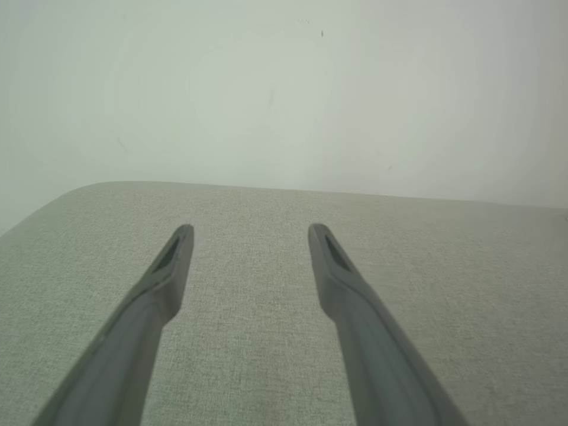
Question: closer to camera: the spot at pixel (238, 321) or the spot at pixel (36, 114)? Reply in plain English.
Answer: Between the spot at pixel (36, 114) and the spot at pixel (238, 321), the nearer to the camera turns out to be the spot at pixel (238, 321).

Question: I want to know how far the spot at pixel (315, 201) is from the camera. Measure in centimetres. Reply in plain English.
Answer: In camera coordinates, the spot at pixel (315, 201) has a depth of 44.9 cm.

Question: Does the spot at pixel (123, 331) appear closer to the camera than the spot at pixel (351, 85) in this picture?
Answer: yes

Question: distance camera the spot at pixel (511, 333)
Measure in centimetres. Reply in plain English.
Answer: The z-distance from the camera to the spot at pixel (511, 333) is 25.2 cm.

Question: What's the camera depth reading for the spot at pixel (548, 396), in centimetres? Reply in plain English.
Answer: The depth of the spot at pixel (548, 396) is 20.9 cm.

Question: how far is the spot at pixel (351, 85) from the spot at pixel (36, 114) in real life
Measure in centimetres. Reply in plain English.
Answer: The actual distance between the spot at pixel (36, 114) and the spot at pixel (351, 85) is close to 66.8 cm.

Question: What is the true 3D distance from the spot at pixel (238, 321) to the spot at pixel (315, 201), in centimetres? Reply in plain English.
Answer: Going straight from the spot at pixel (238, 321) to the spot at pixel (315, 201) covers 26.0 cm.

